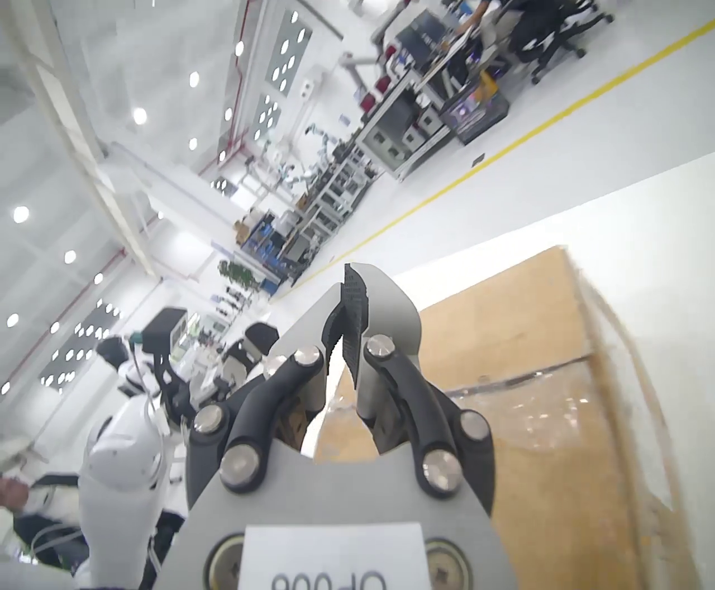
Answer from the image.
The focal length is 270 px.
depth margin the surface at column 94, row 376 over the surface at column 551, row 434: 5.1 m
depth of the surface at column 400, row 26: 2.9 m
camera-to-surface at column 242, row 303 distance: 6.4 m
